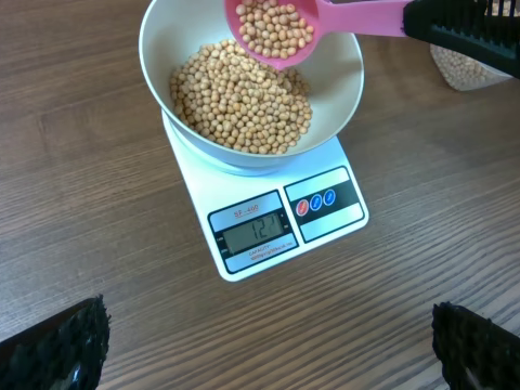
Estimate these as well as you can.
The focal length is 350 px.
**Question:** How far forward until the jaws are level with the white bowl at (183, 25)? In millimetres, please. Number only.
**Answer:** 247

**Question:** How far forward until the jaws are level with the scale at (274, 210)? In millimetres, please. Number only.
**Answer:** 207

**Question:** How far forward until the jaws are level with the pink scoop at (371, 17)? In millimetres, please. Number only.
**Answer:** 163

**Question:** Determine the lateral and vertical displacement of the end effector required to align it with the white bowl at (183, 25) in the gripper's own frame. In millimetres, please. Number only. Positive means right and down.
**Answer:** (-78, -71)

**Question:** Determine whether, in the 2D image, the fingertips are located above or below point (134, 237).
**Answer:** below

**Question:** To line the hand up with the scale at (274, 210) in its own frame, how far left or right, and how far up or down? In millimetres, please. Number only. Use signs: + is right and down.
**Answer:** (-4, 79)

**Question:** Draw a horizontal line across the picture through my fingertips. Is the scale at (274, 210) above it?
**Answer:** yes

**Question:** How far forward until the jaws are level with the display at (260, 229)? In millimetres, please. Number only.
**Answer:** 197

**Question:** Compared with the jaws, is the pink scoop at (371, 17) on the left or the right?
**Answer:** right

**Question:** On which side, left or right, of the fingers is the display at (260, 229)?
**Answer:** left

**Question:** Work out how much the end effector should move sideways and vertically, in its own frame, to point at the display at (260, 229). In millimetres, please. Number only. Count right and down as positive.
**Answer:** (-17, 92)

